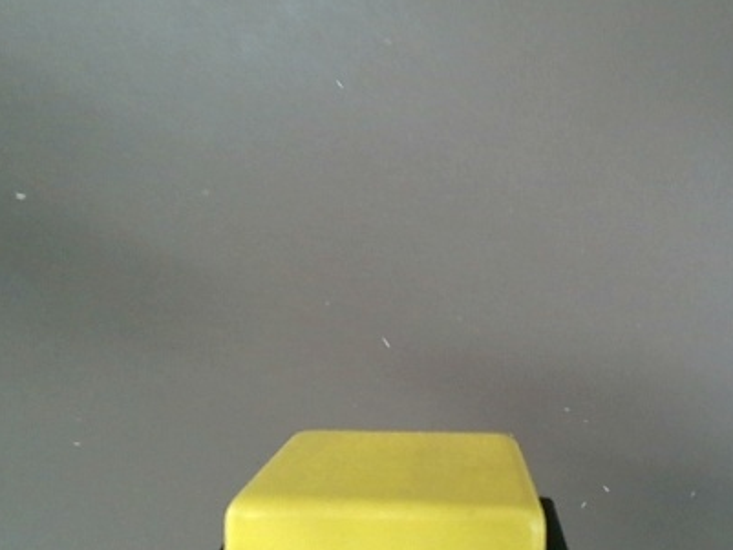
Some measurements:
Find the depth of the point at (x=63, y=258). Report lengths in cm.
42.3
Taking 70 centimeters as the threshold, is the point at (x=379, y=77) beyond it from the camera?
no
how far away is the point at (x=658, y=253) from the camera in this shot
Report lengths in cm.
37.3
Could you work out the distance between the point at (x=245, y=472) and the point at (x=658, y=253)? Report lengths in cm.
26.9
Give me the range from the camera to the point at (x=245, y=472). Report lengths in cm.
42.7
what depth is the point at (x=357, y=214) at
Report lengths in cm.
39.4
